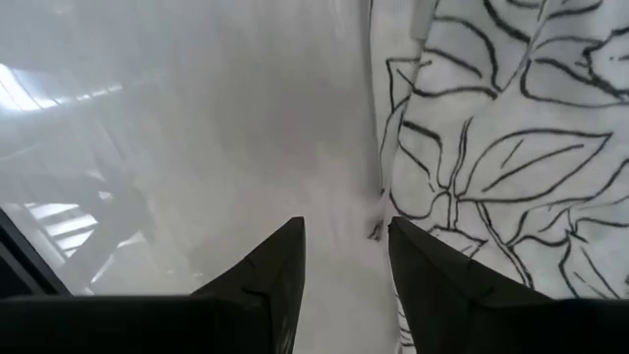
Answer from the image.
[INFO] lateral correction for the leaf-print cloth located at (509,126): 6 cm right
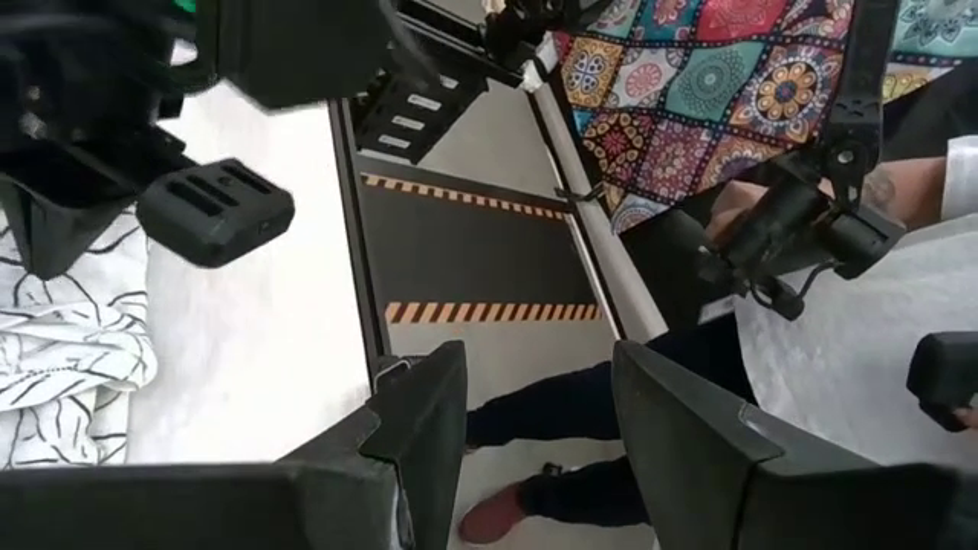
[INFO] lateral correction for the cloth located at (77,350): 22 cm left
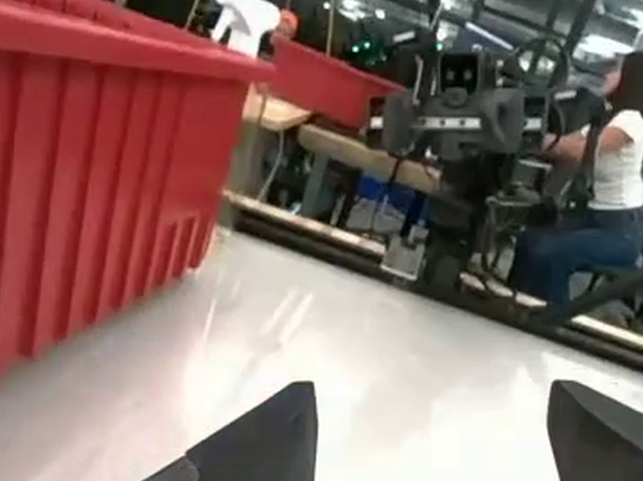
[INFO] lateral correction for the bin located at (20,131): 18 cm left
